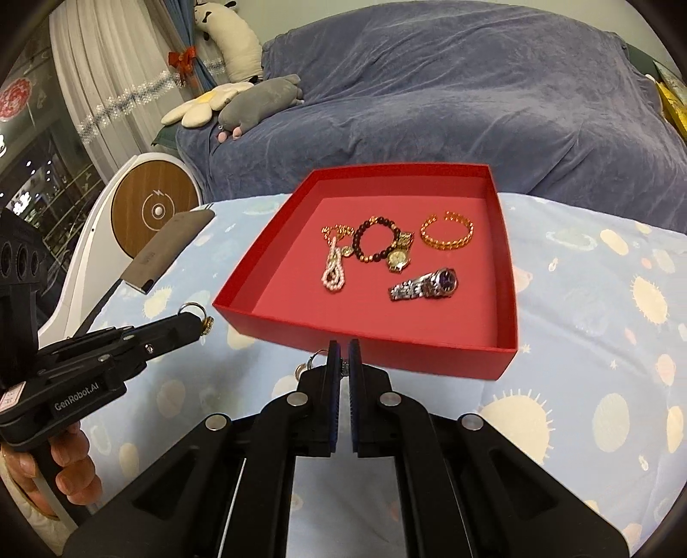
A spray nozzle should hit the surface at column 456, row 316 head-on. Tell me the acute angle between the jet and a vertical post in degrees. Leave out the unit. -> 1
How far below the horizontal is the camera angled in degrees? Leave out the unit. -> 46
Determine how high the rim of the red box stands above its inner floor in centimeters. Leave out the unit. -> 5
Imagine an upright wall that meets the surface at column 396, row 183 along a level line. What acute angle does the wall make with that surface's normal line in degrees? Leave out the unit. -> 86
